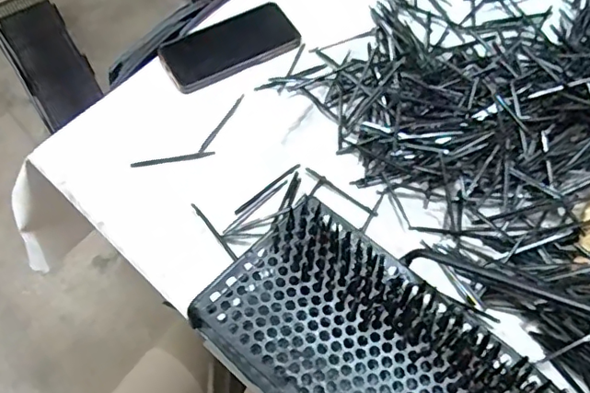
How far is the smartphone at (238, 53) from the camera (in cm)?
62.6
